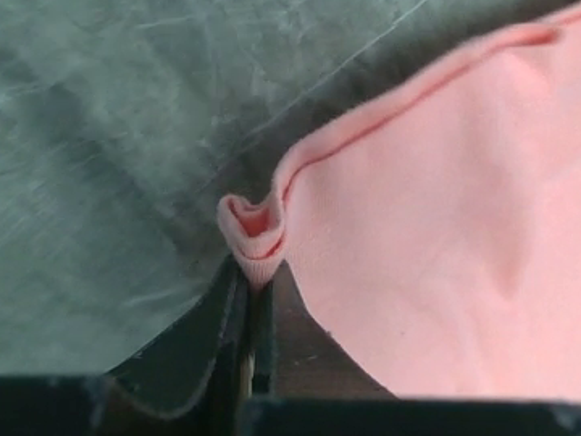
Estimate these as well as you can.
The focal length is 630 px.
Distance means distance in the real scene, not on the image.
### So how far is point x=389, y=293 from point x=265, y=26?
8.6 cm

### camera to point x=265, y=26 longer than camera to point x=525, y=351? Reply YES or NO.
NO

### Estimate depth: point x=238, y=25.
15.8 cm

### depth of point x=273, y=65
16.7 cm

### I want to know how far point x=197, y=78 is from the camera.
15.9 cm

### What's the length of the vector from point x=76, y=285 to point x=525, y=351?
16.5 cm

### Checking: how far is point x=238, y=25 from point x=273, y=65?
1.5 cm

### What's the distance from my viewpoint to point x=389, y=293?
19.1 cm

